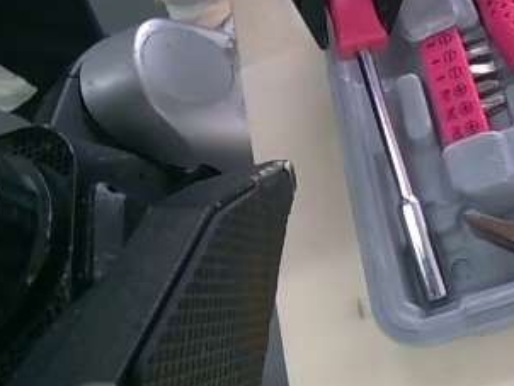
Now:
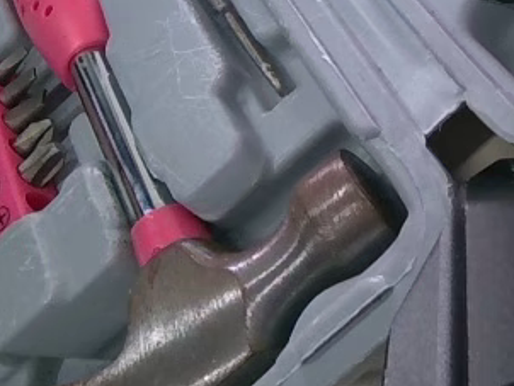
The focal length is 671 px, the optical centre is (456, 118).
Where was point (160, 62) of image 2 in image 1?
out of view
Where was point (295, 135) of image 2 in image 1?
out of view
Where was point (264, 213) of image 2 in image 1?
out of view
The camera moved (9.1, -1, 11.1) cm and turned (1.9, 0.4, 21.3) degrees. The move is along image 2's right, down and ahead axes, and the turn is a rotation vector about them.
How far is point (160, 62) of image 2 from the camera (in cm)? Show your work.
Match in image 1: out of view, so can't triangulate
Depth by eye ≈ 12.1 cm
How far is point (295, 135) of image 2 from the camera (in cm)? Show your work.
Match in image 1: out of view, so can't triangulate
Depth by eye ≈ 10.9 cm
